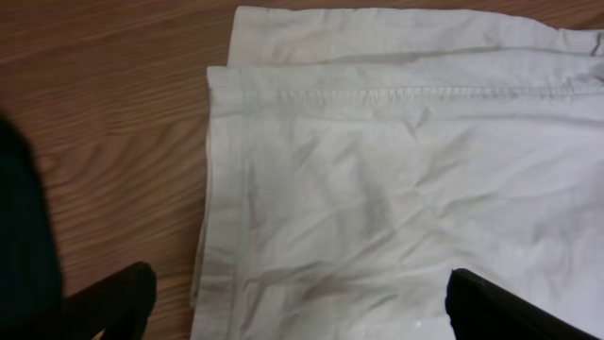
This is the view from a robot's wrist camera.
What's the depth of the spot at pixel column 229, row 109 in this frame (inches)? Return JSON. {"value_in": 10.4}
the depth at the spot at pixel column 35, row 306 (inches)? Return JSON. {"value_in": 9.6}
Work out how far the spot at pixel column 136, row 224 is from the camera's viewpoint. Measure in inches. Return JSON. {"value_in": 10.1}
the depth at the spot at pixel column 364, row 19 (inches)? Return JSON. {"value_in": 10.8}
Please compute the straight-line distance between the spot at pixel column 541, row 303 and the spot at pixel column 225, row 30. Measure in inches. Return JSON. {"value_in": 14.6}
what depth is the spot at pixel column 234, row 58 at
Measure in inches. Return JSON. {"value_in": 10.5}
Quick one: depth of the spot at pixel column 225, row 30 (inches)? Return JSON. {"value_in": 10.5}
